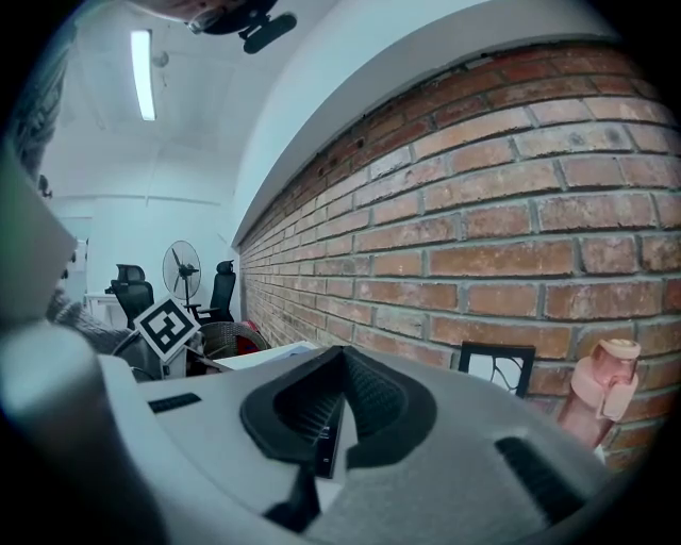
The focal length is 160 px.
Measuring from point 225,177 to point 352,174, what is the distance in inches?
117.45

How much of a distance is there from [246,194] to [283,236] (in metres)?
0.644

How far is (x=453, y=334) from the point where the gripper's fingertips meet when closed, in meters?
0.231

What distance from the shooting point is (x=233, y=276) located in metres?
1.590

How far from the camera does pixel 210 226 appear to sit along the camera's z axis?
2028 mm

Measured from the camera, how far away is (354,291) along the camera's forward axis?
401 millimetres

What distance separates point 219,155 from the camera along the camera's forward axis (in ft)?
6.821

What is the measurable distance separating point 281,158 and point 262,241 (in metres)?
0.753

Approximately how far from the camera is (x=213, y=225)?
81.11 inches

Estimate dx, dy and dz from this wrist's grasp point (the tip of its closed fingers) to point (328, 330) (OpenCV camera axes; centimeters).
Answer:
(-3.8, 14.1, 37.5)

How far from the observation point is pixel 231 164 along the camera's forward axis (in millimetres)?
2222

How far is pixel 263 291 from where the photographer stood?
107.0cm

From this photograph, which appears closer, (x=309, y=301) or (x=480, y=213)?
(x=480, y=213)

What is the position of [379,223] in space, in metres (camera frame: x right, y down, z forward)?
(0.082, -0.102, 0.347)

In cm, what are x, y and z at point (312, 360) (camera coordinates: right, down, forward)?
(-1.9, 5.6, 8.9)

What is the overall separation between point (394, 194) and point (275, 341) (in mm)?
969

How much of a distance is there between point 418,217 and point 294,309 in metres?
0.589

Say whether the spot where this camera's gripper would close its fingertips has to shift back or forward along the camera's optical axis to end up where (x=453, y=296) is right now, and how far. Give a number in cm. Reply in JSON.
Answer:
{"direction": "forward", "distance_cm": 12.3}

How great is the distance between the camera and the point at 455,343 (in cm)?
22.0

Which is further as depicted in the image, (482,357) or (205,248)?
(205,248)

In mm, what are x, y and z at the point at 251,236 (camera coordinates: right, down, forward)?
(-911, -318, 1465)

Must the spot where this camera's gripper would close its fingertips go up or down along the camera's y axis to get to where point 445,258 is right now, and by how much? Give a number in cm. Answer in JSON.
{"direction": "up", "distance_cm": 7.1}

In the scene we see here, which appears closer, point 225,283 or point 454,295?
point 454,295

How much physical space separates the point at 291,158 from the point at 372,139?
0.315m

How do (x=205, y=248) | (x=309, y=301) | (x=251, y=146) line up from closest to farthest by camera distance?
1. (x=309, y=301)
2. (x=251, y=146)
3. (x=205, y=248)

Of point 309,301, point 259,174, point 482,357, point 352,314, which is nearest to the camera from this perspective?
point 482,357

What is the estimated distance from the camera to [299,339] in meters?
0.629
